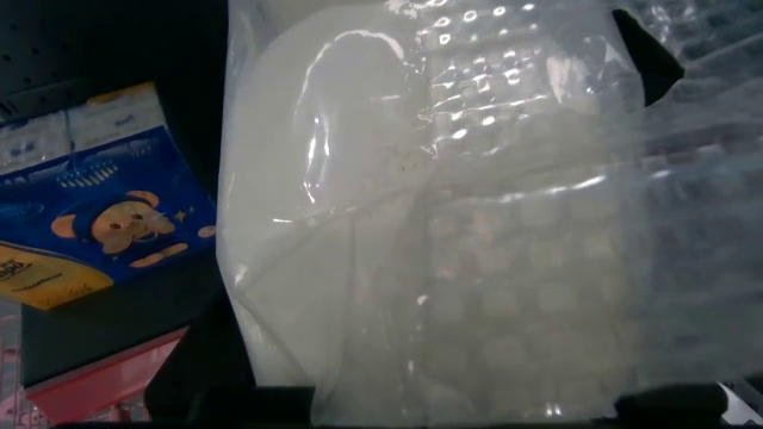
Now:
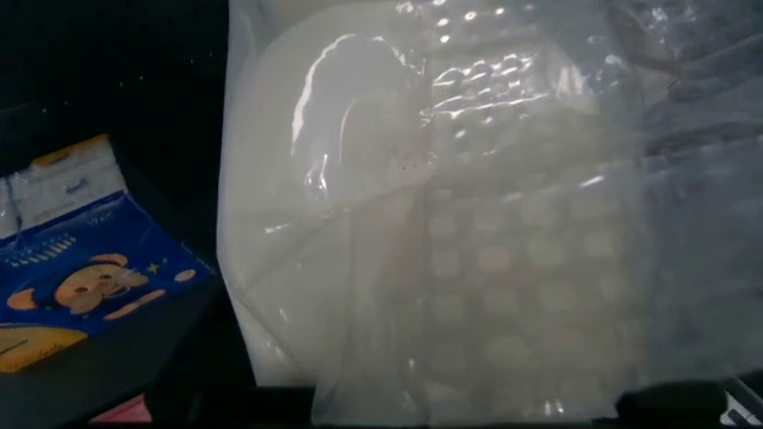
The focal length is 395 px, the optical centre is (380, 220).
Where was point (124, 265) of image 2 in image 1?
[155, 206]
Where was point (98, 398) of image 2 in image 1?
[117, 340]
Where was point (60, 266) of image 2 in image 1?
[100, 195]
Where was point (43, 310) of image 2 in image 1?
[80, 242]
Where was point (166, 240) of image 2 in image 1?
[195, 186]
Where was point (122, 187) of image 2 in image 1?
[162, 123]
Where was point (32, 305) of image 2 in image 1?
[72, 234]
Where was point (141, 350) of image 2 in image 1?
[160, 300]
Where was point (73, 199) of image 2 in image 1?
[120, 130]
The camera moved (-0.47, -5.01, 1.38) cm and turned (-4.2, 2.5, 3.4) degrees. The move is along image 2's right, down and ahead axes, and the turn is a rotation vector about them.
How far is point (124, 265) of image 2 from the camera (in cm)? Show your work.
Same point in image 1: (155, 206)
Lens distortion: small
Corrected for the turn = (155, 206) rotated by (4.2, -2.5, -3.4) degrees = (129, 190)
Disparity in y = 190 - 265 = -75 px
Pixels from centre = 190 - 220 = -30 px
Depth = (focal length × move down - pixels from centre × move ahead) / disparity = (395 × (-5.01) - (-30) × 1.38) / (-75) = (-1978.95 - (-41.4)) / (-75) = -1937.55 / (-75) = 25.8 cm
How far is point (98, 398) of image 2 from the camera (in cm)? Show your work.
Same point in image 1: (117, 340)
Lens distortion: small
Corrected for the turn = (117, 340) rotated by (4.2, -2.5, -3.4) degrees = (104, 328)
Disparity in y = 328 - 398 = -70 px
Pixels from centre = 328 - 220 = 108 px
Depth = (focal length × move down - pixels from centre × move ahead) / disparity = (395 × (-5.01) - 108 × 1.38) / (-70) = (-1978.95 - 149.04) / (-70) = -2127.99 / (-70) = 30.4 cm
